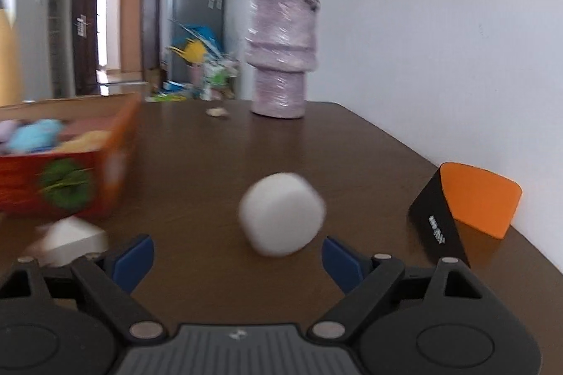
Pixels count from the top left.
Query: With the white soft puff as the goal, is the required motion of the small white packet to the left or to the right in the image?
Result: right
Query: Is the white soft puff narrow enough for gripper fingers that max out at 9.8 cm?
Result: yes
